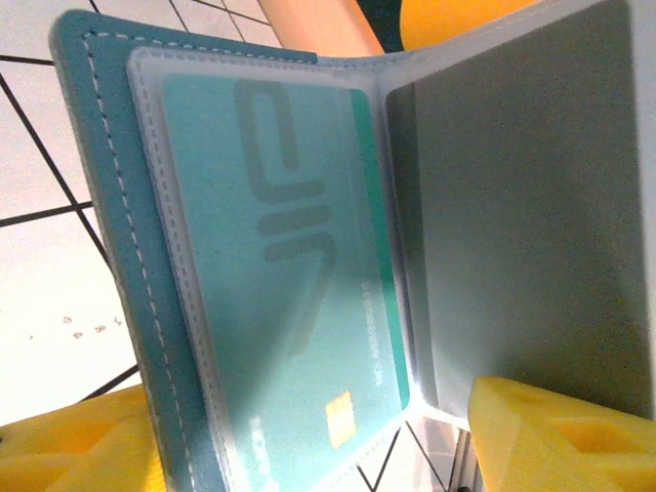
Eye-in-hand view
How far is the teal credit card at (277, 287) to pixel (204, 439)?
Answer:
0.030m
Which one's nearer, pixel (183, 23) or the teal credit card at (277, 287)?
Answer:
The teal credit card at (277, 287), by the look of it.
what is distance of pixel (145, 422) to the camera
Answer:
That's 0.069m.
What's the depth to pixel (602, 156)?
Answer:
Around 0.068m.
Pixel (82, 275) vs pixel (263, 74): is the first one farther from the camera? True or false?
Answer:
true
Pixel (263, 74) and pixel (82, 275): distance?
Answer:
The distance is about 0.198m.
